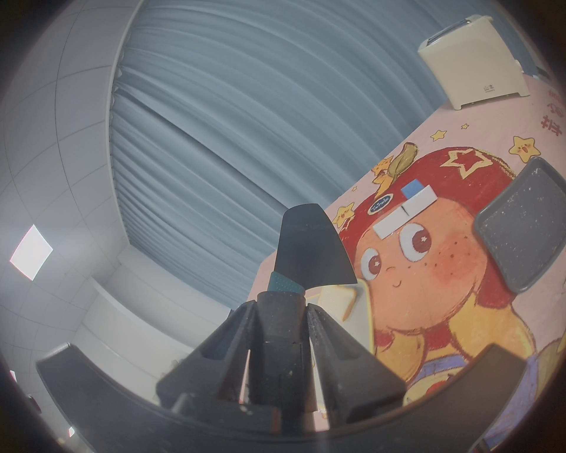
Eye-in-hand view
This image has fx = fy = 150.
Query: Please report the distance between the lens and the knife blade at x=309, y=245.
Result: Roughly 12.3 cm.
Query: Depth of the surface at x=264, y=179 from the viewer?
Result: Roughly 99.4 cm.
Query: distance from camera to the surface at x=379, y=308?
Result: Roughly 17.6 cm.
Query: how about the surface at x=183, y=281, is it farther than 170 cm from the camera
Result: Yes.
